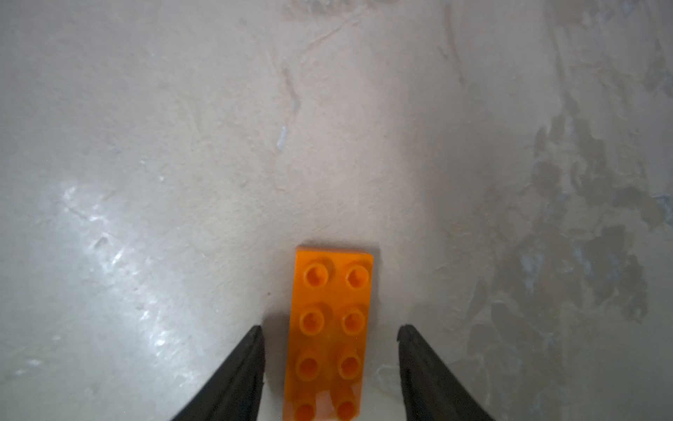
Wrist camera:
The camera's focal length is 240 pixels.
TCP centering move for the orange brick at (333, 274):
left 0.0 centimeters, then up 2.4 centimeters
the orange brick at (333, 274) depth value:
9.4 centimeters
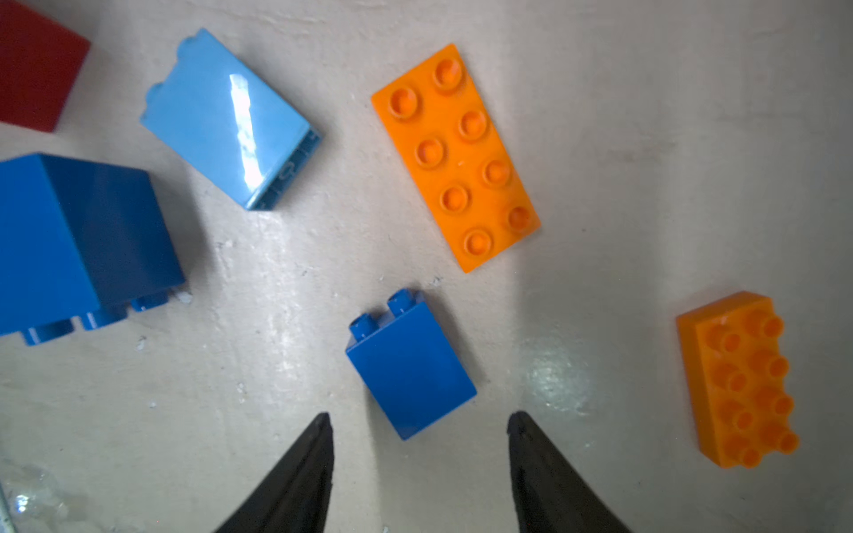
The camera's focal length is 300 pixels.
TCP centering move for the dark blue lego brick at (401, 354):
left 0.8 centimeters, then up 1.5 centimeters
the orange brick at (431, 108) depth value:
9.8 centimeters
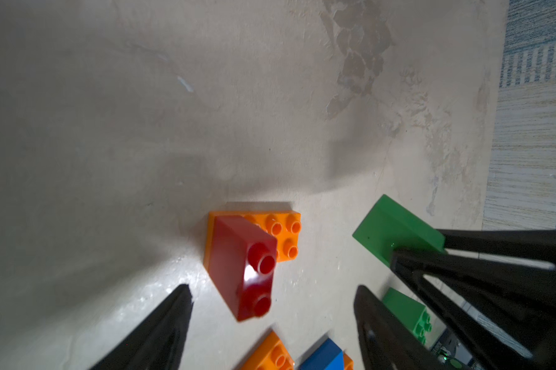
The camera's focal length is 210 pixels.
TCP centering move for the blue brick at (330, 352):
right 5.0 centimeters, then down 12.2 centimeters
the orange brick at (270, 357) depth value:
14.4 centimeters
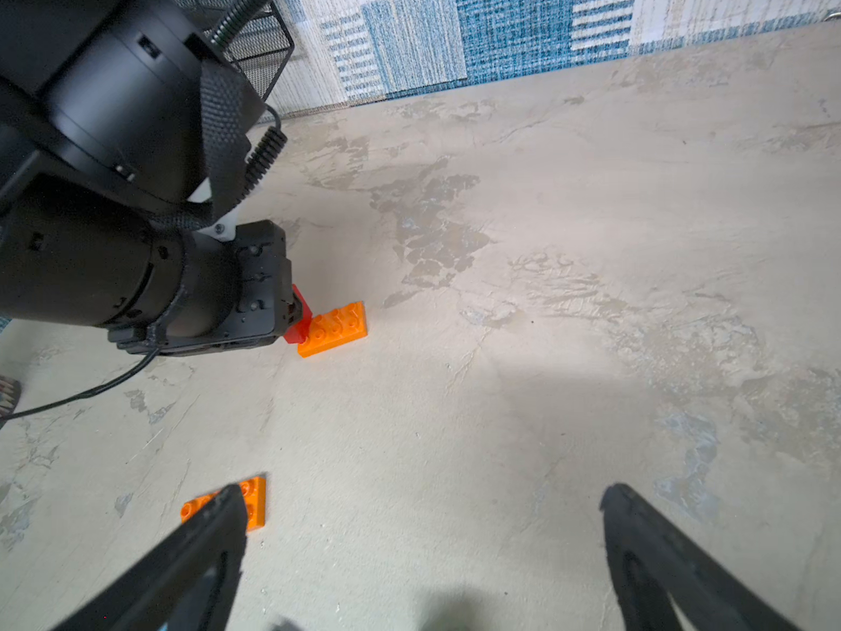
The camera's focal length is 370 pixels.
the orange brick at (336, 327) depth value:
32.8 centimeters
